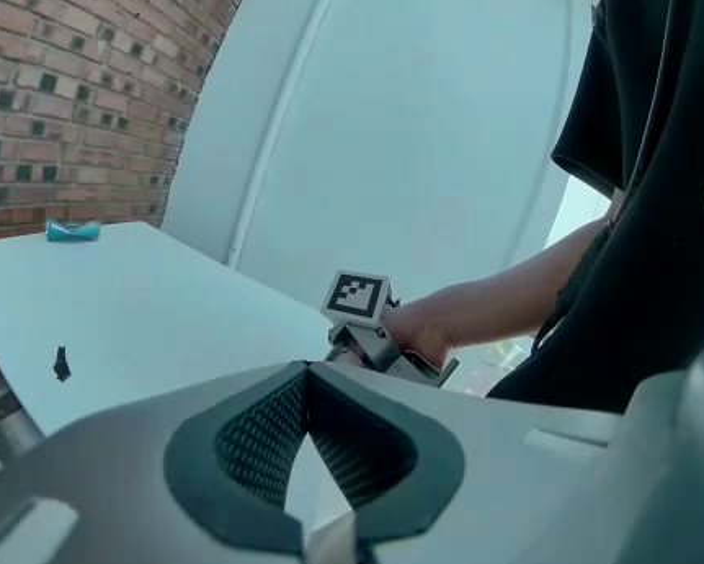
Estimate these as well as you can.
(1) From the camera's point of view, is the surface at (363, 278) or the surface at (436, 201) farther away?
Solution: Probably the surface at (436, 201).
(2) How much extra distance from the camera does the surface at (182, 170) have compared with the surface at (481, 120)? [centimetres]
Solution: Approximately 13.0 cm.
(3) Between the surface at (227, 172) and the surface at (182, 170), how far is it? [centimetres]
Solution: I get 23.4 cm.
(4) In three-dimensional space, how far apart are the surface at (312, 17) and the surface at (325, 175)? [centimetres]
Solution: 62.3 cm or so.
